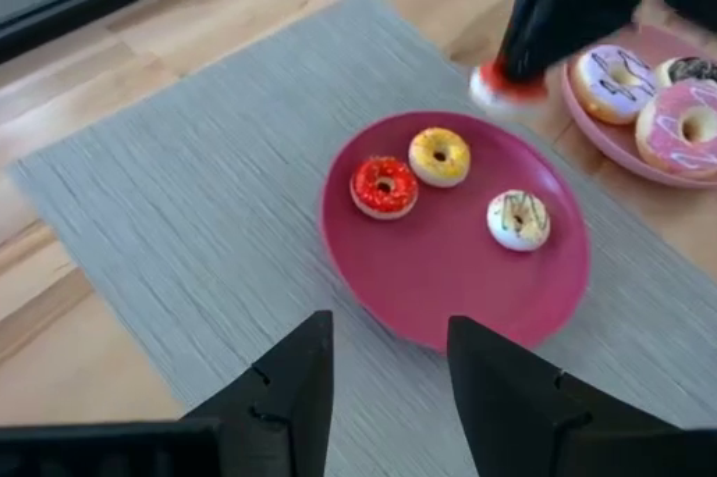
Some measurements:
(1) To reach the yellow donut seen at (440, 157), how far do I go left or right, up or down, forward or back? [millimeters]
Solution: right by 58 millimetres; up by 6 millimetres; forward by 276 millimetres
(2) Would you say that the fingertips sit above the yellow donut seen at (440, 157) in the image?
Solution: no
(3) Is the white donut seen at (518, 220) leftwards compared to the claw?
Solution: no
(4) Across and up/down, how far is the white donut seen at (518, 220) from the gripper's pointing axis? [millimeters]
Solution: right by 114 millimetres; down by 36 millimetres
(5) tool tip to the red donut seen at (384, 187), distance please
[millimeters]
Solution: ~250 millimetres
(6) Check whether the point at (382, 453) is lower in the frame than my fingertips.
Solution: yes
